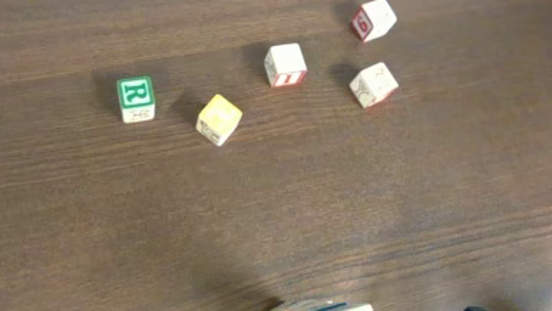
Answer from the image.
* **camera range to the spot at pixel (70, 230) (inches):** 15.1
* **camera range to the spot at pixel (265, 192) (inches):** 17.4
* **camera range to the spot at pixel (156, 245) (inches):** 15.7
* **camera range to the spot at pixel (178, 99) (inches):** 17.8
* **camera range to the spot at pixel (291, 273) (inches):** 16.6
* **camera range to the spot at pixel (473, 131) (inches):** 20.9
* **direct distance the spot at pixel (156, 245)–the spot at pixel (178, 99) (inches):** 5.7
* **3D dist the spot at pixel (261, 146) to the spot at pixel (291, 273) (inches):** 4.9
